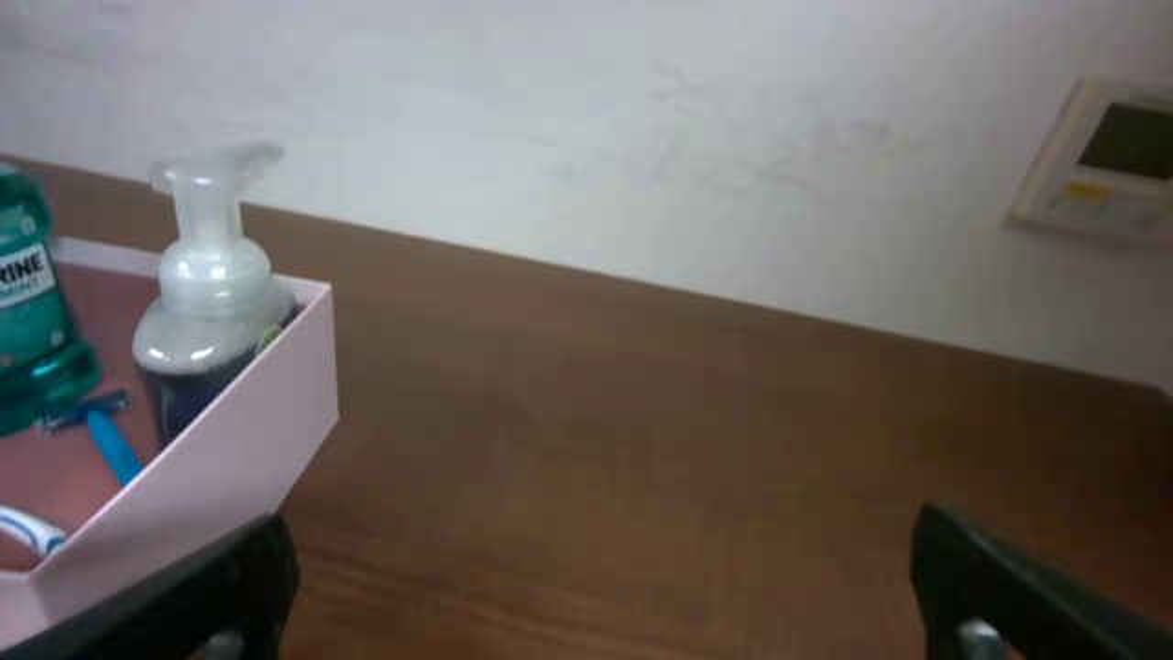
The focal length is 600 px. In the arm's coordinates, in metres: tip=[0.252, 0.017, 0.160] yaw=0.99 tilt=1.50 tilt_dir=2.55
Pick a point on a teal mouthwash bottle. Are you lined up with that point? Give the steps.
Teal mouthwash bottle: at (50, 374)
Where the gripper would land if it went straight down: below the image
Offset right in the image ≈ -0.274 m
Offset up in the image ≈ 0.202 m
Image right, in the arm's axes = (cos(yaw), sin(yaw)) = (cos(0.99), sin(0.99)) = (0.549, 0.836)
Image up, in the arm's axes = (-sin(yaw), cos(yaw)) = (-0.836, 0.549)
Move = offset right * image right + offset up * image up = -0.274 * (0.549, 0.836) + 0.202 * (-0.836, 0.549) = (-0.319, -0.118) m
Goal = tip + move = (0.252, 0.017) + (-0.319, -0.118) = (-0.067, -0.101) m
Distance to move = sqrt((-0.319)^2 + (-0.118)^2) = 0.340 m
Lined up (within 0.02 m)? 0.340 >= 0.02, so no
